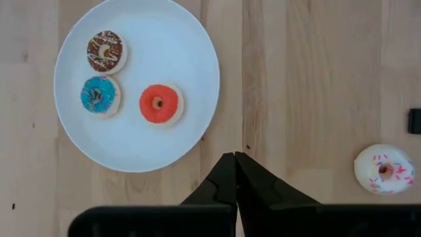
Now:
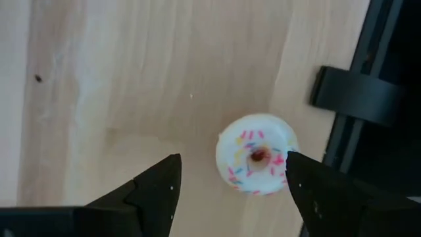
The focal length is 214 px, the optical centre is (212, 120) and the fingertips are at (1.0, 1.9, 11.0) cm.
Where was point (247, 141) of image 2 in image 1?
[377, 161]
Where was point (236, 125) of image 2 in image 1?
[366, 153]
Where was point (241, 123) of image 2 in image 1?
[370, 151]
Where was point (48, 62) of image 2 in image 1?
[252, 138]
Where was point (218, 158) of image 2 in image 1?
[359, 174]
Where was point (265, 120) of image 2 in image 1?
[385, 147]
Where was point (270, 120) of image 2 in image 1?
[388, 147]
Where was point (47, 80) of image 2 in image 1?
[252, 147]
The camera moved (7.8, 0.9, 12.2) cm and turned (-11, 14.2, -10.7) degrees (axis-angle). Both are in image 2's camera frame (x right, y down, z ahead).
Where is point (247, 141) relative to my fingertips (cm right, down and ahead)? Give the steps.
Match in image 1: (377, 161)
Lens distortion: too large to triangulate
Depth ~ 12.3 cm
Right of the camera = (x - centre x) * depth / focal length = (247 - 212) * 12.3 / 214 = 2.0 cm
Down from the camera = (y - centre y) * depth / focal length = (141 - 120) * 12.3 / 214 = 1.2 cm
Offset = (right, down, depth) - fingertips = (2.0, 1.2, 12.3) - (1.0, 1.9, 11.0) = (1.0, -0.7, 1.3) cm
Between the fingers? maybe
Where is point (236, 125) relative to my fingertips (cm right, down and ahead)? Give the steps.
Match in image 1: (366, 153)
Lens distortion: small
Corrected for the turn = (366, 153) rotated by (11, -14.2, 10.7) degrees = (291, 130)
Parallax in x = 291 - 236 = 55 px
Pixels from centre = 291 - 212 = 79 px
Depth = (focal length * move right - pixels from centre * move ahead) / parallax = (214 * 7.8 - 79 * 12.2) / 55 = (1669.2 - 963.8) / 55 = 705.4 / 55 = 12.8 cm
Right of the camera = (x - centre x) * depth / focal length = (236 - 212) * 12.8 / 214 = 1.4 cm
Down from the camera = (y - centre y) * depth / focal length = (125 - 120) * 12.8 / 214 = 0.3 cm
Offset = (right, down, depth) - fingertips = (1.4, 0.3, 12.8) - (1.0, 1.9, 11.0) = (0.4, -1.6, 1.8) cm
Between the fingers? no
